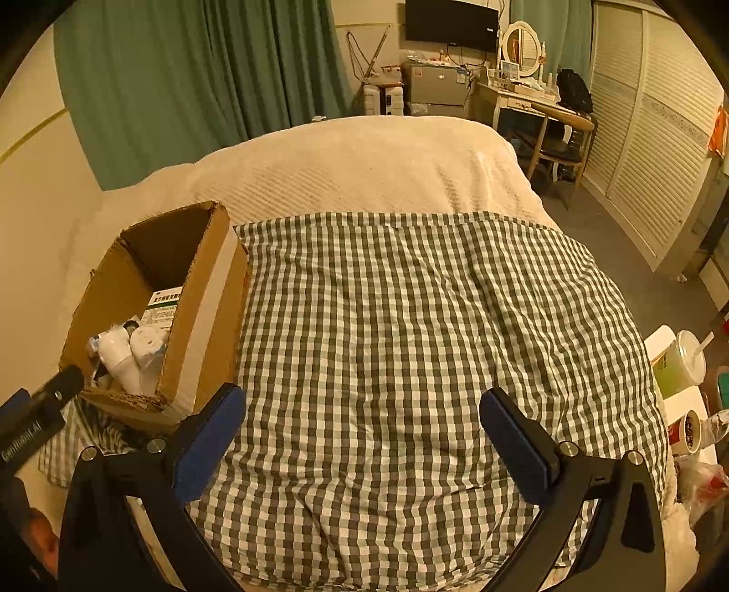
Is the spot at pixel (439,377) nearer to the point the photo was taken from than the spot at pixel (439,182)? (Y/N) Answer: Y.
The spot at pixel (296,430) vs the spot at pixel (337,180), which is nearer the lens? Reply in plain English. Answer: Between the spot at pixel (296,430) and the spot at pixel (337,180), the lens is nearest to the spot at pixel (296,430).
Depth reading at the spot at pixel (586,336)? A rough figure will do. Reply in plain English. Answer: Seen from the camera, the spot at pixel (586,336) lies at a depth of 33 cm.
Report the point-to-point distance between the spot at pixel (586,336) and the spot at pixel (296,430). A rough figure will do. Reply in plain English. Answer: The Euclidean distance from the spot at pixel (586,336) to the spot at pixel (296,430) measures 42 cm.
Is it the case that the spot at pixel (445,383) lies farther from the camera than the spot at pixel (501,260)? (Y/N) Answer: N.
